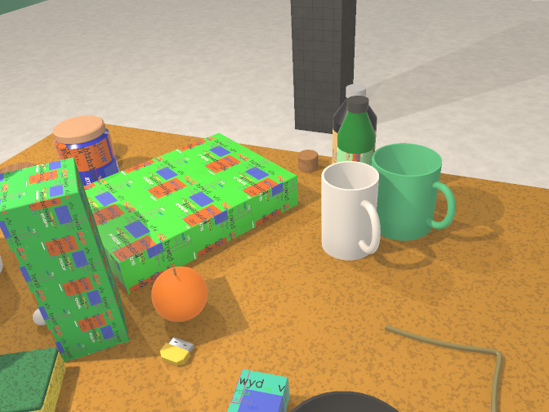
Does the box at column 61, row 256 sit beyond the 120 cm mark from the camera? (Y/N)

N.

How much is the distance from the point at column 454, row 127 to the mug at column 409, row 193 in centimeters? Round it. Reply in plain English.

roughly 187 cm

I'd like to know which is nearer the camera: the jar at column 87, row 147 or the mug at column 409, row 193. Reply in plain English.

I'd say the mug.

